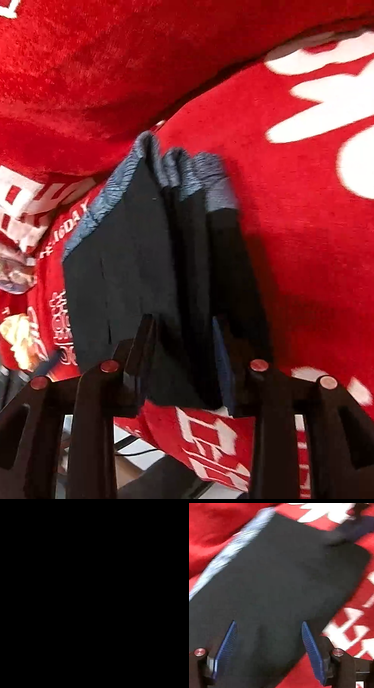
Question: Is point 196,520 in excess of 0.2 m from the lens? (Y/N)
Answer: Y

Question: which one closer to camera, point 344,583 or point 312,520?
Answer: That would be point 344,583.

Question: Who's closer to the camera, point 336,599 or point 337,504?
Answer: Point 336,599.

Question: How far from point 337,504 is point 312,520 in meters?
Answer: 0.081 m

Question: Depth reading at point 246,508 in meters?
Answer: Close to 0.296 m.

